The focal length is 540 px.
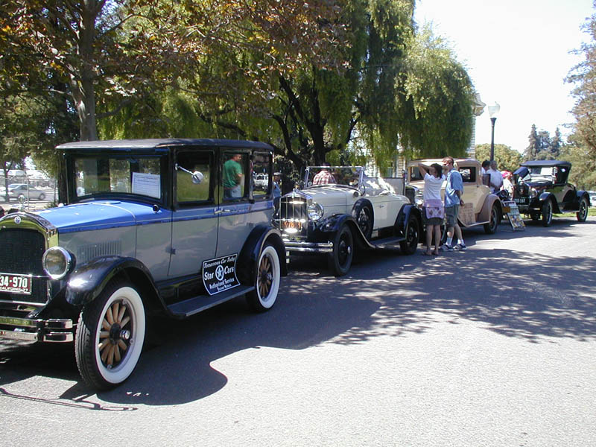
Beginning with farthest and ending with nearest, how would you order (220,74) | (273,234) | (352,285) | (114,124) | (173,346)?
1. (114,124)
2. (220,74)
3. (352,285)
4. (273,234)
5. (173,346)

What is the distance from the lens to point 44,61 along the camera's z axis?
935 cm

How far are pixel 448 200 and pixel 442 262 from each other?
1788mm

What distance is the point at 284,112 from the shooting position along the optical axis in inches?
752

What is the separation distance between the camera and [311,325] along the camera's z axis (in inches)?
255

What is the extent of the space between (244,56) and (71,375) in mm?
12200

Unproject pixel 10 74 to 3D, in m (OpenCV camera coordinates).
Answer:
(-5.00, -2.60, 9.38)

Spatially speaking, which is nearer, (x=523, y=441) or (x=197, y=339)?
(x=523, y=441)

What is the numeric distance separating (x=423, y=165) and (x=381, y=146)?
260 inches

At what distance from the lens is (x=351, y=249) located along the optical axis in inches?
391

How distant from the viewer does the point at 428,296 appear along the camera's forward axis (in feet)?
26.2

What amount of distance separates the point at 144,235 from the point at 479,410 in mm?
3388

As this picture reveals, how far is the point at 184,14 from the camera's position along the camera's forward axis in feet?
39.1

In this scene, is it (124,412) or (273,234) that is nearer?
(124,412)

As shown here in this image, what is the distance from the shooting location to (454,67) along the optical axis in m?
17.3

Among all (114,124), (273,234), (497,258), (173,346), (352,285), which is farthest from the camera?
(114,124)

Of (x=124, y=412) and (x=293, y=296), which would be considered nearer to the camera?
(x=124, y=412)

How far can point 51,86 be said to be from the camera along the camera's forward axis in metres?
12.4

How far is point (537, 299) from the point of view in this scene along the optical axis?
309 inches

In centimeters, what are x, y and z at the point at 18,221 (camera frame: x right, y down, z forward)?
(-238, -2, 459)

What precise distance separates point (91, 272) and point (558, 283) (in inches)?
297

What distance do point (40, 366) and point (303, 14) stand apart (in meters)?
7.14

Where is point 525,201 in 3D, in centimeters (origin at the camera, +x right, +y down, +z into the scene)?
(763, -74, 1805)
